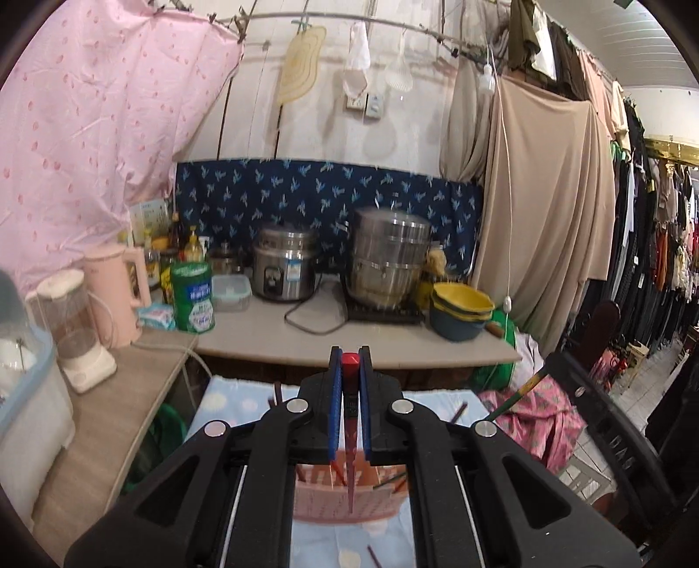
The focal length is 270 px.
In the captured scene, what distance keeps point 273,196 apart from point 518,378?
1.274 metres

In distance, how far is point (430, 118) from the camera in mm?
1129

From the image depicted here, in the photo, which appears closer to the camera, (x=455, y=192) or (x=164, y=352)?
(x=164, y=352)

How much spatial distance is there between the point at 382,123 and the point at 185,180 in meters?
0.956

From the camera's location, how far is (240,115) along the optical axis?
1.009 meters

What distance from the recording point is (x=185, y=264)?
67.2 centimetres

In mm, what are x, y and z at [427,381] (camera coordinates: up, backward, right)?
(-361, -921, 286)

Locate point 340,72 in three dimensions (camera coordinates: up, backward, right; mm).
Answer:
(1007, -992, -46)

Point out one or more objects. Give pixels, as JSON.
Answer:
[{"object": "red chopstick", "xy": [350, 459]}]

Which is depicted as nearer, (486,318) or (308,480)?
(308,480)

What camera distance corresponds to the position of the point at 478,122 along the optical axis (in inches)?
39.45

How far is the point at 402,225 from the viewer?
80.7 centimetres

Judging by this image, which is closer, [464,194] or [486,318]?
[486,318]

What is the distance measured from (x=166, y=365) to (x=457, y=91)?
5.187 feet

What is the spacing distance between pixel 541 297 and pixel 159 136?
190.7 cm

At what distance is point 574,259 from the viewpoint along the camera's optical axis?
0.995m

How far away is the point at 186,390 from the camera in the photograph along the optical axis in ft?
2.127

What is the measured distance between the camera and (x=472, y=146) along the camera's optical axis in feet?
3.470
